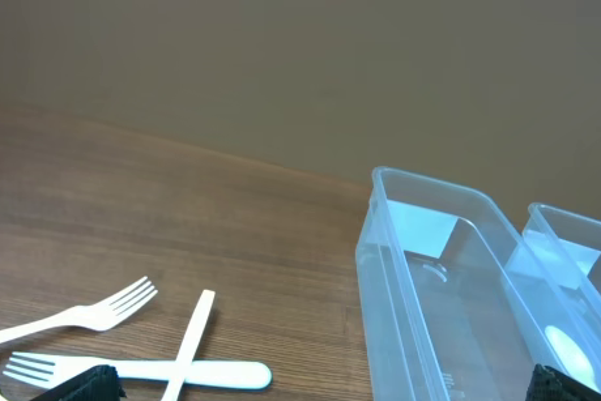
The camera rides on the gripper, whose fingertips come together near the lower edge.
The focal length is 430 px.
What advance is still needed to bring the fingertips level with the white fork at [99, 315]? Use millimeters.
175
What lateral offset do the fingertips have to make up to be aligned with the white fork at [99, 315]? Use millimeters. Count right as positive.
-162
